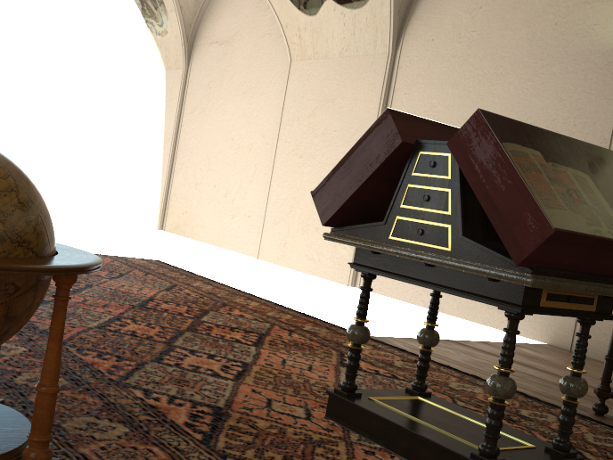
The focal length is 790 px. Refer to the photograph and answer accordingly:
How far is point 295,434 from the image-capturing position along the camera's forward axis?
4.54 m

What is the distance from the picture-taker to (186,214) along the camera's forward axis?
19.5m

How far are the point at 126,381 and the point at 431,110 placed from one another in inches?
361

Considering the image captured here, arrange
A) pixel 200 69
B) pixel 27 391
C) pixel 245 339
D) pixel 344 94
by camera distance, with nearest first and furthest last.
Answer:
pixel 27 391 → pixel 245 339 → pixel 344 94 → pixel 200 69

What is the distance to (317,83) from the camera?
15.6 meters

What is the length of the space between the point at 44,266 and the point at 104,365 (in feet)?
9.08

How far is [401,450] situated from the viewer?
4.44 meters

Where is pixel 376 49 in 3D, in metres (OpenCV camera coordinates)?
(1.26, -3.24, 14.27)

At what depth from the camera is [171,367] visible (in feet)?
18.5

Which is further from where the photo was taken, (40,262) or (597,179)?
(597,179)

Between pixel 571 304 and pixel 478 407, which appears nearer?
pixel 571 304

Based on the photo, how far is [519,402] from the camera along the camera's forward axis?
649 cm

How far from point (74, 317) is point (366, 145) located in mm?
3462

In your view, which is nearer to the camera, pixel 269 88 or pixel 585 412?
pixel 585 412

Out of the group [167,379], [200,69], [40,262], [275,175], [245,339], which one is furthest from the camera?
[200,69]

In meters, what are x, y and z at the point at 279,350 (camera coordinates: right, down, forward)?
(-0.24, 1.07, 6.95)

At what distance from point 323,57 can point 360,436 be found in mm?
11774

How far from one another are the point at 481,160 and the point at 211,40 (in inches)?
647

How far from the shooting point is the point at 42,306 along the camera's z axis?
712cm

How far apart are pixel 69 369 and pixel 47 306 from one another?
224 cm

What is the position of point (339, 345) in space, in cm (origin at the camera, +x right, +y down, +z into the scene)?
(33, 114, 774)

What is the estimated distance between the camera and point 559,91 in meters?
11.1

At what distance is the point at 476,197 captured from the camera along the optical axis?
4.24 m
